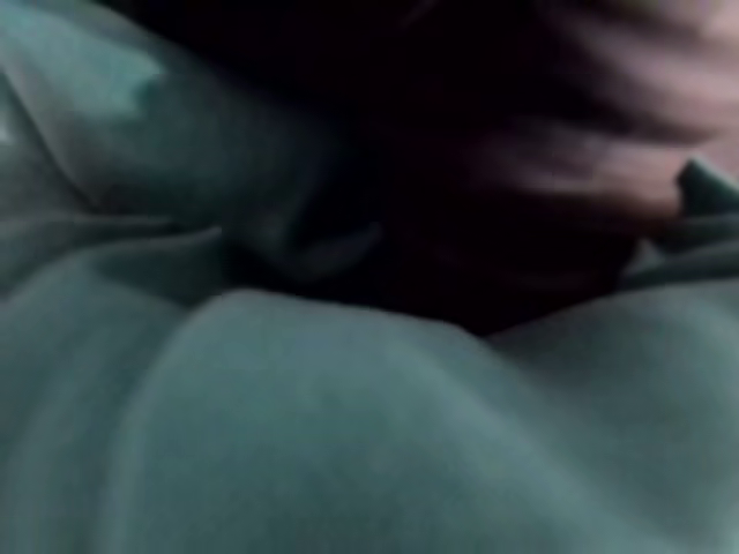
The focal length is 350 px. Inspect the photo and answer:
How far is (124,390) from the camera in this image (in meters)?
0.043

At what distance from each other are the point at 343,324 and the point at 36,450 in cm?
3.3

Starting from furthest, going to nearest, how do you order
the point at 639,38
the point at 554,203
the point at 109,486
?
the point at 554,203, the point at 639,38, the point at 109,486

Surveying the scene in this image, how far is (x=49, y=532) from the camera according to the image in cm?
3.3

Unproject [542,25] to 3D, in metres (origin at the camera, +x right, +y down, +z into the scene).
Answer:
(0.030, -0.049, 0.064)

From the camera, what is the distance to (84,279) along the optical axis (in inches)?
1.94

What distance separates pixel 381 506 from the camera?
4.0cm

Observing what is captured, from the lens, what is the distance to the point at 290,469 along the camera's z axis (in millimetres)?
42

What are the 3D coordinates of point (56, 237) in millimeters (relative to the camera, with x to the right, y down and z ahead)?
(-53, -9, 58)

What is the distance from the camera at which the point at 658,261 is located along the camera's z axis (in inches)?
2.85

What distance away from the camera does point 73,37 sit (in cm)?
7.7

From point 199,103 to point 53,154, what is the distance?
0.035m

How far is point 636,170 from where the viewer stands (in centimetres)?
8.6

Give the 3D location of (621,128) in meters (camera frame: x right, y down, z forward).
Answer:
(0.054, -0.035, 0.077)

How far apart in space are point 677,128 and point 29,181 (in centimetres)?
13.8

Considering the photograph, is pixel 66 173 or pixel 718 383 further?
pixel 66 173

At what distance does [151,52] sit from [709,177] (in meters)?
0.133

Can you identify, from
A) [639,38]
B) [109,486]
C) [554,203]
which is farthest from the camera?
[554,203]

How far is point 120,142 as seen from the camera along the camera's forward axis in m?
0.092

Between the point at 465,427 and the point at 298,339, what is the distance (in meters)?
0.023

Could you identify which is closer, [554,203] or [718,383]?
[718,383]

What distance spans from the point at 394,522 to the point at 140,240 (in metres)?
0.063
